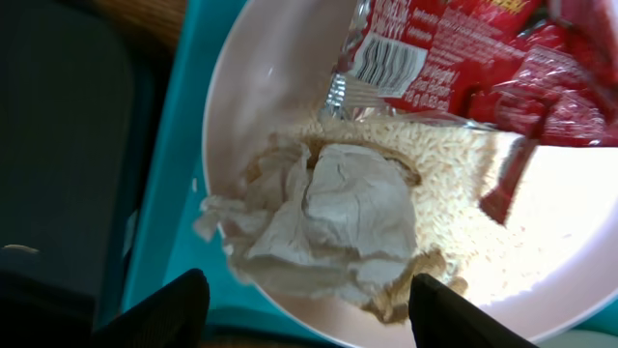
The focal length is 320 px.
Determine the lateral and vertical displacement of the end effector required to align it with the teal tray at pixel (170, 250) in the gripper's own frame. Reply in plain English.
The alignment correction needed for the teal tray at pixel (170, 250) in the gripper's own frame is 70 mm to the left and 33 mm down.
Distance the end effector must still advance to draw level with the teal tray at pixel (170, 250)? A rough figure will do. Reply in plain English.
I'd say 55 mm.
